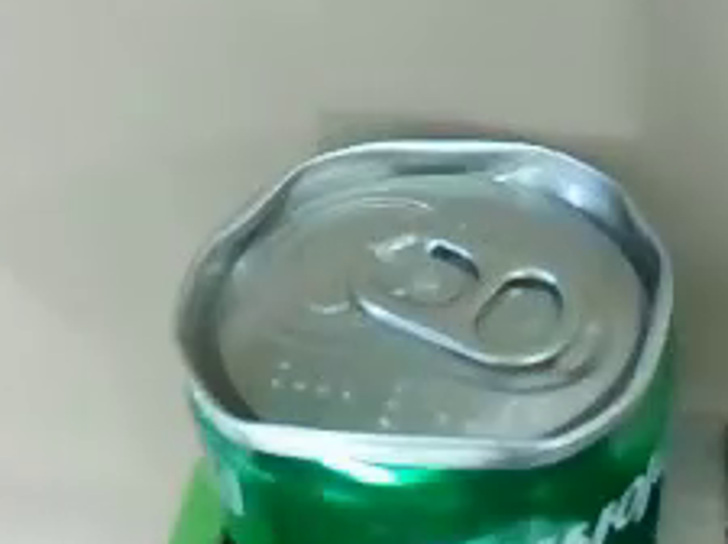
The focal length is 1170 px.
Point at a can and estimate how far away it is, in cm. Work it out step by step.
Pixel: (425, 331)
Endpoints: (224, 506), (658, 506)
Size in the image = 658 − 224 = 434 px
Physical size ≈ 4.3 cm
Depth = focal length × physical size / size in the image = 1170 × 4.3 / 434 = 11.6 cm
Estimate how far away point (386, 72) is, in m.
0.138
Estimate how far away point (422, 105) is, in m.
0.140
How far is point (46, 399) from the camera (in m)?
0.194
